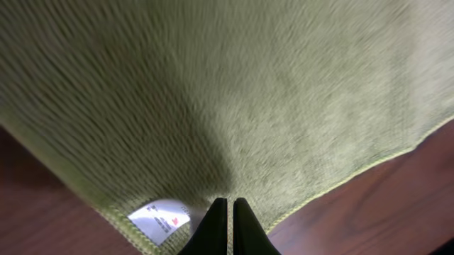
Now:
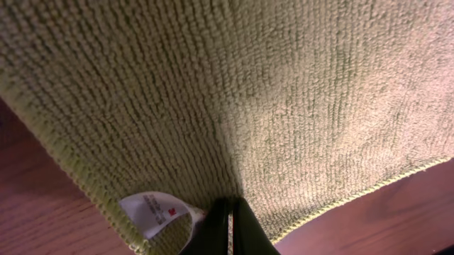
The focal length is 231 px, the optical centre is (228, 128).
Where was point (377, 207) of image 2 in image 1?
[344, 228]
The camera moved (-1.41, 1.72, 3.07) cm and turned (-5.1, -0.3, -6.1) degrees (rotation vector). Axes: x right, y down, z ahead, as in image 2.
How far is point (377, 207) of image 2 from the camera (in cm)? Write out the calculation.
Match in image 1: (344, 228)
Lens distortion: small
With the camera's turn undone = (344, 228) rotated by (5.1, 0.3, 6.1) degrees = (331, 216)
Disparity in x = 331 - 377 = -46 px
Pixels from centre = 331 - 228 = 103 px
Depth = (focal length × move right - pixels from centre × move ahead) / disparity = (231 × (-1.41) - 103 × 3.07) / (-46) = (-325.71 - 316.21) / (-46) = -641.92 / (-46) = 14.0 cm
